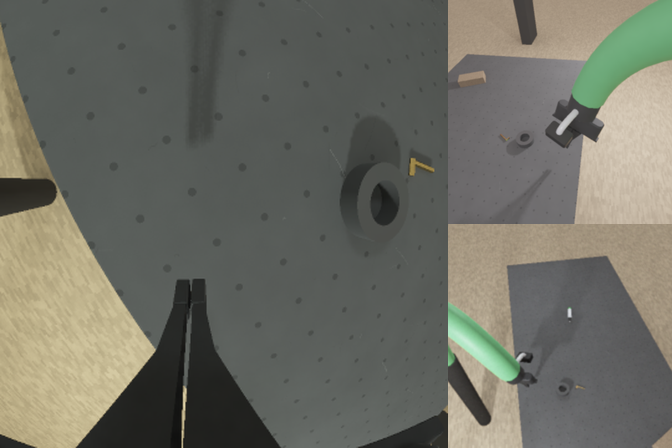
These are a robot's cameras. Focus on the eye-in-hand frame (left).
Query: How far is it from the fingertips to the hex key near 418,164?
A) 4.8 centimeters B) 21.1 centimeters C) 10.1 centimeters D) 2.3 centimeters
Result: B) 21.1 centimeters
